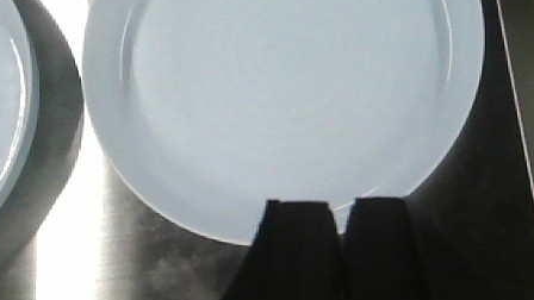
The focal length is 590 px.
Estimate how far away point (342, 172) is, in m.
0.263
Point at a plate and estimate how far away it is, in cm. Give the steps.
Location: (284, 38)
Edge pixels: (84, 81), (480, 11)
Size in pixels = √((480 - 84)² + (81 - 11)²) = 402 px
Actual size ≈ 18.5 cm
Distance = focal length · actual size / size in pixels = 590 · 18.5 / 402 = 27.2 cm
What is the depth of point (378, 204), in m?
0.108
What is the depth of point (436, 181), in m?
0.263
